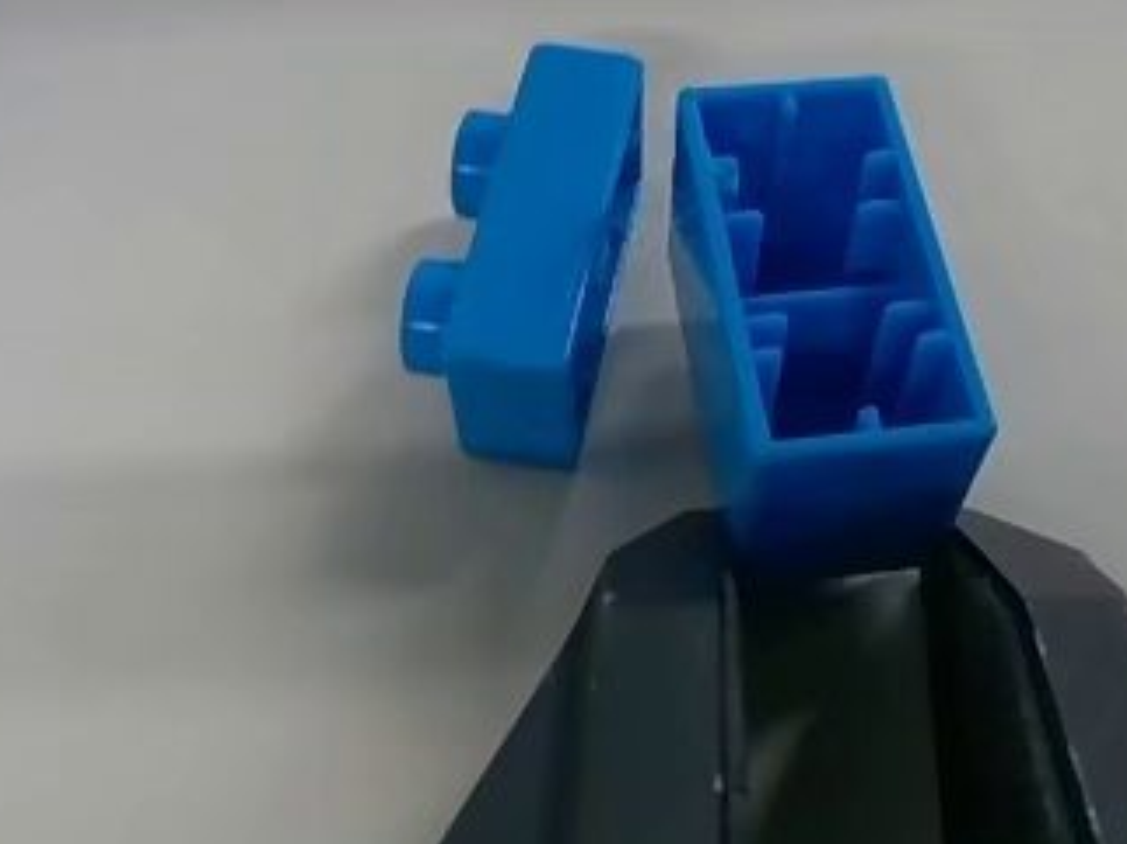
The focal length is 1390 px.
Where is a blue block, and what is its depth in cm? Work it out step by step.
Location: (827, 320)
Edges: (778, 80), (878, 567)
Size in pixels = sqrt((878 - 778)**2 + (567 - 80)**2) = 497 px
Real size ~ 3.7 cm
Distance = focal length * real size / size in pixels = 1390 * 3.7 / 497 = 10.3 cm
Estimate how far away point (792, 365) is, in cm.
9.9
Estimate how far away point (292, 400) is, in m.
0.111
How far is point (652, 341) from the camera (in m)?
0.116
